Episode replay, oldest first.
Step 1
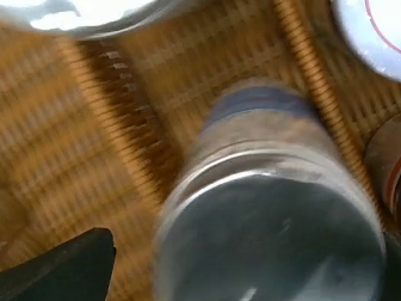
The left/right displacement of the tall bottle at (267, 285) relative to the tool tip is 0.3 inches right.
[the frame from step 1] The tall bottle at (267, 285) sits 4.4 inches from the camera.
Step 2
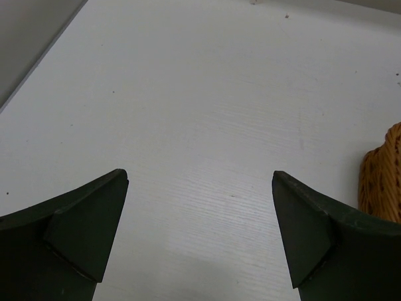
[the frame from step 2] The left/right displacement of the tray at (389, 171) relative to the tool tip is 7.1 inches right.
